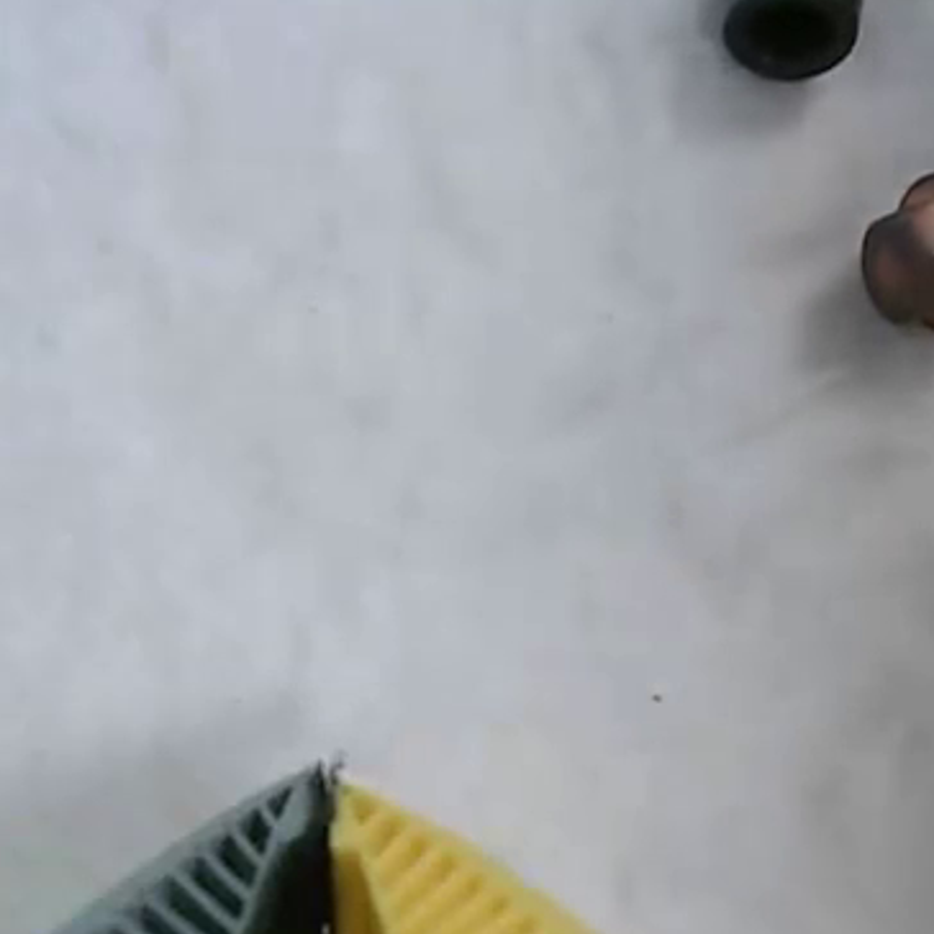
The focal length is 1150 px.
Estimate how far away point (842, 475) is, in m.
0.154
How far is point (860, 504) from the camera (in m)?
0.153
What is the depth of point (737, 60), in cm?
17.0
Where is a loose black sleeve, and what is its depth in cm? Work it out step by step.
Position in the image: (794, 1)
Edges: (727, 12), (860, 12)
Span in pixels = 860 - 727 = 133 px
Actual span ~ 1.8 cm
Distance from the camera = focal length * actual span / span in pixels = 1150 * 1.8 / 133 = 15.6 cm
